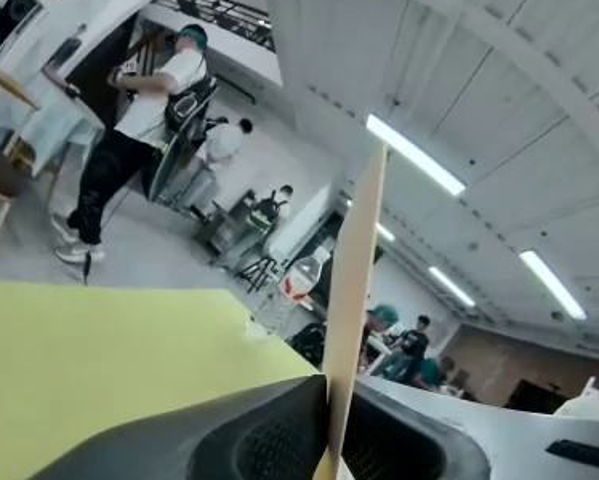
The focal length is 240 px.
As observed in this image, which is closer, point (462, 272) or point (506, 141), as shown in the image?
point (506, 141)

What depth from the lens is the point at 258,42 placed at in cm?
386.7

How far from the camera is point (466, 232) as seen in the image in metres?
3.167

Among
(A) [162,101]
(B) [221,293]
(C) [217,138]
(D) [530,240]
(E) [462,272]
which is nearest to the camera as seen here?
(B) [221,293]

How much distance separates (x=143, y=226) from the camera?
280.1cm

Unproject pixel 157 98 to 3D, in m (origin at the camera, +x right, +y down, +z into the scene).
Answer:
(-0.801, -0.795, 1.186)

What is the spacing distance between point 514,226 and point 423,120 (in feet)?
5.430

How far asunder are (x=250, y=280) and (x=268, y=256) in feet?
1.652

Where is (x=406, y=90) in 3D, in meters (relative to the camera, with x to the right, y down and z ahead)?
(1.035, -1.539, 2.117)

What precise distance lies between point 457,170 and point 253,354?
2.927 meters

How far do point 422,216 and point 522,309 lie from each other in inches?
103.74

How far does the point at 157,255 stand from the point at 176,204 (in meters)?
1.147

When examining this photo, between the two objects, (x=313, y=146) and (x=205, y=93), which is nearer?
(x=205, y=93)

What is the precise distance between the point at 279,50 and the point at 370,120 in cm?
156.8

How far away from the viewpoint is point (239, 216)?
4215 millimetres

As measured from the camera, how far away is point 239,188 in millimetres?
4338

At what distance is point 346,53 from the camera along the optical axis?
2.278m

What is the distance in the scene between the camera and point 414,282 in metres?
4.877

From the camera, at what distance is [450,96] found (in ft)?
5.805

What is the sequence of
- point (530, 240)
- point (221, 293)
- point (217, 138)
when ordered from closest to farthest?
point (221, 293) < point (530, 240) < point (217, 138)

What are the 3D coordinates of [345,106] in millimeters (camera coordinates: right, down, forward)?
(593, -1852, 3094)

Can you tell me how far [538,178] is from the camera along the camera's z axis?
5.169 feet

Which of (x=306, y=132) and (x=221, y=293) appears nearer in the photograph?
(x=221, y=293)
